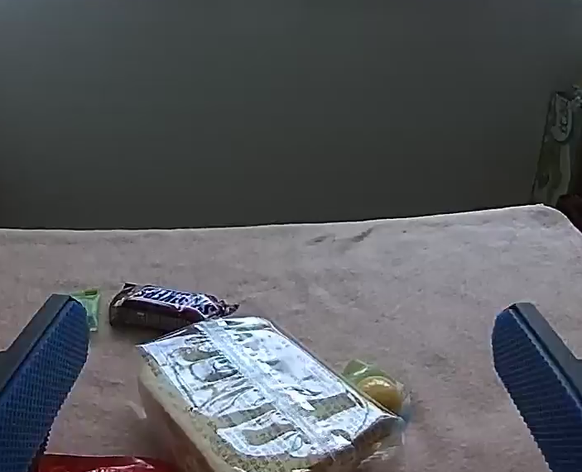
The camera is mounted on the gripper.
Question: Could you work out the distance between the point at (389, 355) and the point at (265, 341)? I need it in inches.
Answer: 3.3

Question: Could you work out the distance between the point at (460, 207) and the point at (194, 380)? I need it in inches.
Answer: 32.3

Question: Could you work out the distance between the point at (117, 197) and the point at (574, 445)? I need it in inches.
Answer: 34.8

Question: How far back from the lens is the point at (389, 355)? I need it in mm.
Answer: 300

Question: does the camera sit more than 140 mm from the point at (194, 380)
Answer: yes

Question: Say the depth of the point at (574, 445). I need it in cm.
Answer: 7.3

